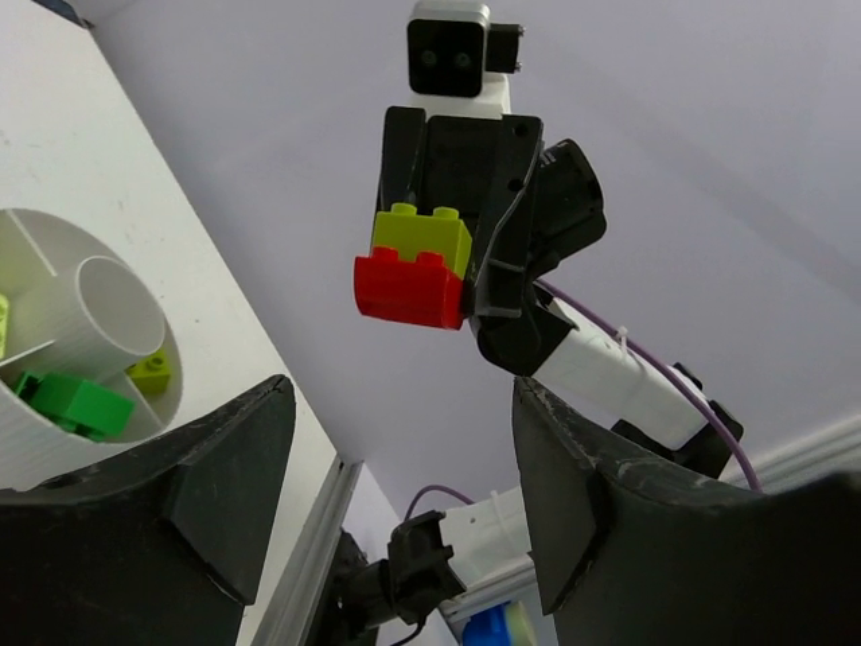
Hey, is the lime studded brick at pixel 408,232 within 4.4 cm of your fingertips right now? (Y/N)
N.
